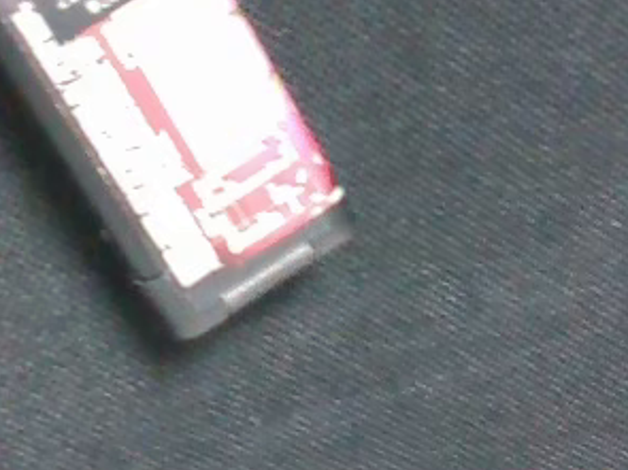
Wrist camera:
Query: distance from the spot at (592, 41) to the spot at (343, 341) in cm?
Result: 8.6 cm
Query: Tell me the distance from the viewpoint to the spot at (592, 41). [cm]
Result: 28.1 cm
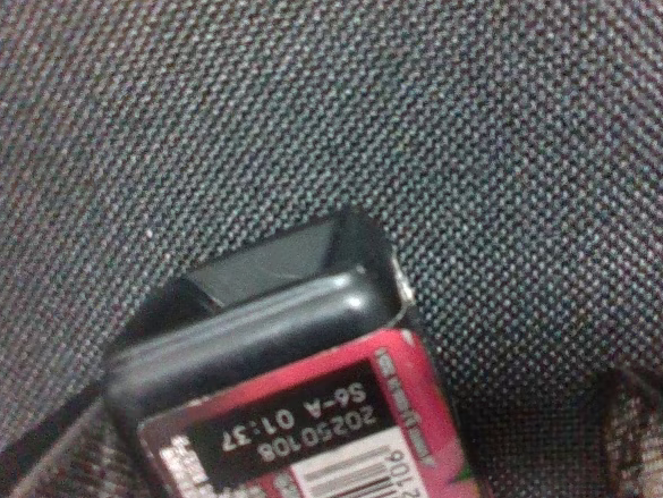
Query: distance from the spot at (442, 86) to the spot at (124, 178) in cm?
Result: 5.9 cm
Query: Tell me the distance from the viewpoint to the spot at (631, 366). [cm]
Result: 12.2 cm
